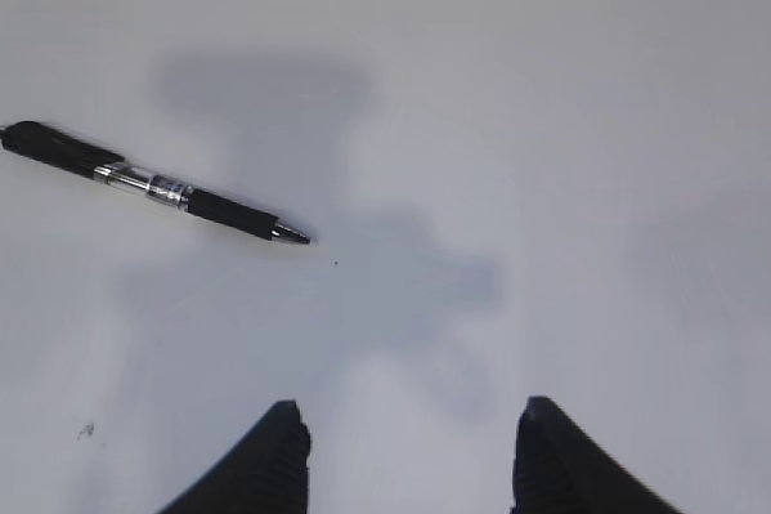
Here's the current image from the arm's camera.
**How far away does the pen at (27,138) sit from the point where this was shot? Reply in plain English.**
The pen at (27,138) sits 27.7 centimetres from the camera.

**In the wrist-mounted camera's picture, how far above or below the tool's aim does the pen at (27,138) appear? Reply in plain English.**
In the wrist view, the vertical jog that puts the tool tip in line with the pen at (27,138) is 1.7 centimetres up.

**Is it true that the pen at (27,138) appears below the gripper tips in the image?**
No.

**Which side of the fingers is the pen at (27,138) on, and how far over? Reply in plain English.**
Seen from the wrist camera, the pen at (27,138) is offset from the fingertips by 16.2 centimetres left.

